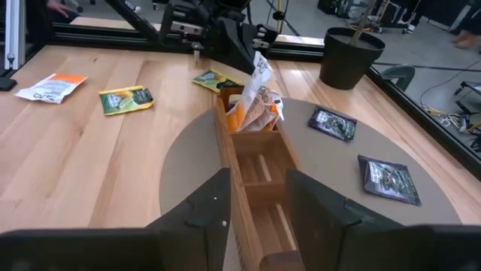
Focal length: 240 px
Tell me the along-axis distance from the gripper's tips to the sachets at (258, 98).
204 millimeters
